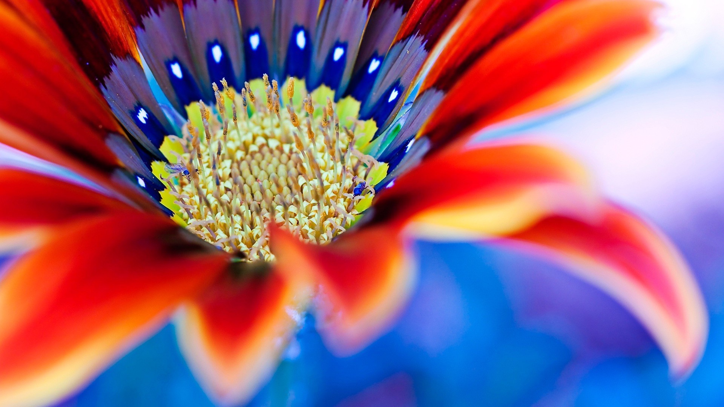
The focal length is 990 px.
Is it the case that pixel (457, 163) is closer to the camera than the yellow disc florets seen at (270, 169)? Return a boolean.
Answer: true
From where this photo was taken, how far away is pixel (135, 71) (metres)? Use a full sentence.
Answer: From the viewpoint of this photo, pixel (135, 71) is 0.096 m away.
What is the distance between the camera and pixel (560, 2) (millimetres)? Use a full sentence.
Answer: From where the picture was taken, pixel (560, 2) is about 78 mm away.
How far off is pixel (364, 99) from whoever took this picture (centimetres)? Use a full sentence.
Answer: The estimated depth of pixel (364, 99) from the camera is 10.2 cm.
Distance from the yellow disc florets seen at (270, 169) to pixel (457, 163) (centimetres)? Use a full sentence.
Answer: distance from pixel (457, 163) to the yellow disc florets seen at (270, 169) is roughly 3.2 cm
